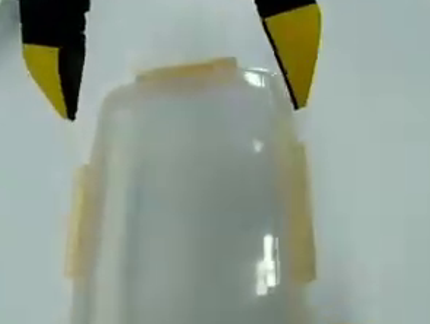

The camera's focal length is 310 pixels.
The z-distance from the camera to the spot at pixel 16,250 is 22.5 cm.
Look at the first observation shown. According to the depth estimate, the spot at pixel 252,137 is 23.1 cm from the camera.
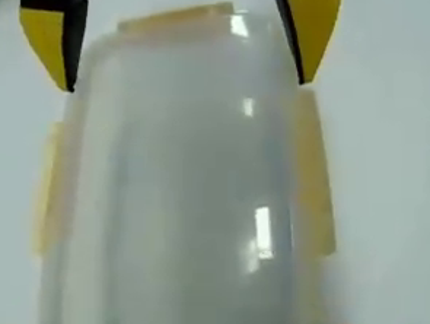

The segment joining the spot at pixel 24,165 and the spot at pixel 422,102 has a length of 30.8 cm.
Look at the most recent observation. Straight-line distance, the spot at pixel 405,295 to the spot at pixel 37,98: 31.8 cm.
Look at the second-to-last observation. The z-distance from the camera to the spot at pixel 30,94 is 31.7 cm.
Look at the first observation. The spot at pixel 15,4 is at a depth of 48.5 cm.
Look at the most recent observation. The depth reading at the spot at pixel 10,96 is 25.1 cm.
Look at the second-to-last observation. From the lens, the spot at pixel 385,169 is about 20.0 cm away.
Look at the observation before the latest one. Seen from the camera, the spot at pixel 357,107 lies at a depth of 22.6 cm.
